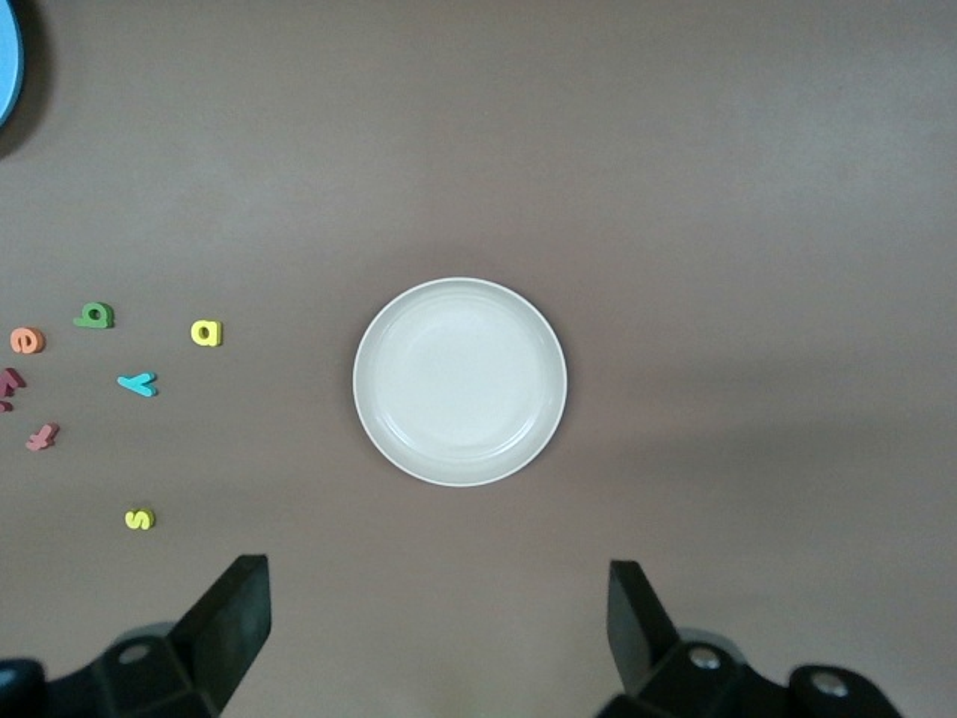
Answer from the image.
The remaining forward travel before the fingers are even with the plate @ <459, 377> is 0.397 metres.
